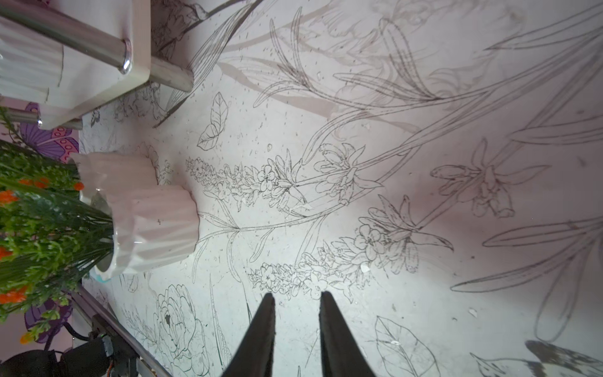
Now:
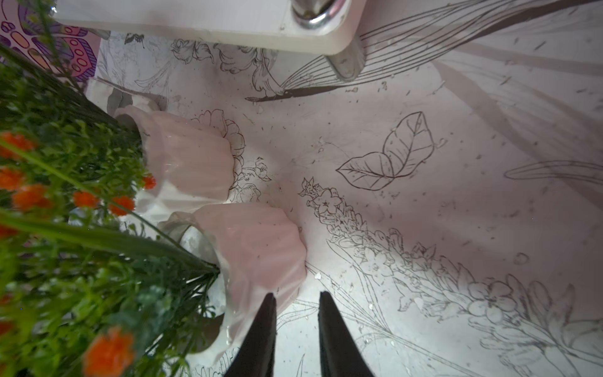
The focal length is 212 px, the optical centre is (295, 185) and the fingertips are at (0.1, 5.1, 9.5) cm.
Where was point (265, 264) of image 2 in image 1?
[143, 206]
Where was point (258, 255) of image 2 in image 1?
[137, 201]
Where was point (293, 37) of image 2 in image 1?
[122, 80]
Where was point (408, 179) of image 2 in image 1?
[223, 132]
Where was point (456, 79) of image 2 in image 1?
[226, 67]
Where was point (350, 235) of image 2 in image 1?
[210, 180]
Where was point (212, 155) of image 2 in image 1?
[133, 168]
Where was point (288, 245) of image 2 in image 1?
[174, 200]
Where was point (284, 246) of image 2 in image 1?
[169, 199]
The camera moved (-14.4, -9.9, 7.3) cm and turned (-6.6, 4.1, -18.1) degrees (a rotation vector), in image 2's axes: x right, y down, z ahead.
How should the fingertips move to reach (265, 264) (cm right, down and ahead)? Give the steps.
Same point in image 1: (143, 206)
Lens distortion: small
With the camera's turn undone = (143, 206) rotated by (6.6, -4.1, 18.1) degrees = (123, 129)
Parallax in x = 123 - 265 = -142 px
Pixels from centre = 123 - 295 = -172 px
Depth = (focal length × move right - pixels from centre × move ahead) / parallax = (212 × (-14.4) - (-172) × 7.3) / (-142) = (-3052.8 - (-1255.6)) / (-142) = -1797.2 / (-142) = 12.7 cm
Right of the camera ≈ -1.8 cm
Down from the camera ≈ 4.4 cm
Offset = (right, down, depth) - fingertips = (-1.8, 4.4, 12.7) - (0.1, 5.1, 9.5) = (-1.9, -0.7, 3.2) cm
Between the fingers? no
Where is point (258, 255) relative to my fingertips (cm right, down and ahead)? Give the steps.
Same point in image 1: (137, 201)
Lens distortion: small
With the camera's turn undone = (137, 201) rotated by (6.6, -4.1, 18.1) degrees = (117, 121)
Parallax in x = 117 - 258 = -141 px
Pixels from centre = 117 - 295 = -178 px
Depth = (focal length × move right - pixels from centre × move ahead) / parallax = (212 × (-14.4) - (-178) × 7.3) / (-141) = (-3052.8 - (-1299.4)) / (-141) = -1753.4 / (-141) = 12.4 cm
Right of the camera ≈ -2.2 cm
Down from the camera ≈ 3.8 cm
Offset = (right, down, depth) - fingertips = (-2.2, 3.8, 12.4) - (0.1, 5.1, 9.5) = (-2.3, -1.3, 2.9) cm
Between the fingers? no
